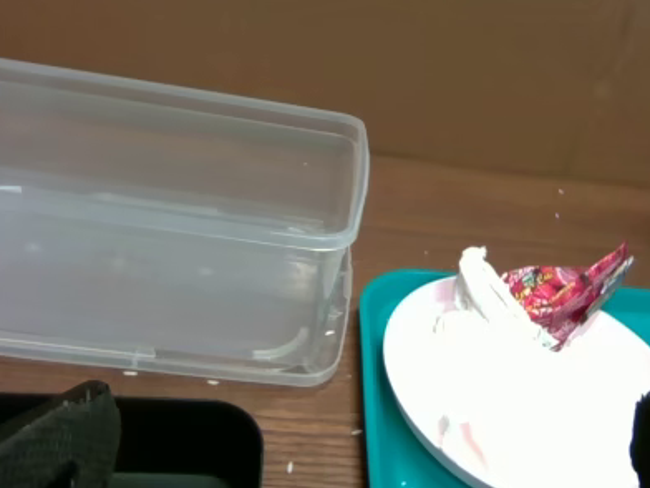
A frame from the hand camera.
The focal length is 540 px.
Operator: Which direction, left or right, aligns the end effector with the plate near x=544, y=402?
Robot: Right for the plate near x=544, y=402.
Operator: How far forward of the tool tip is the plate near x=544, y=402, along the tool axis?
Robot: 17.3 centimetres along the approach axis.
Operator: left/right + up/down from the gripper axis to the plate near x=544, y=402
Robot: You'd move 10.1 centimetres right and 17.0 centimetres down.
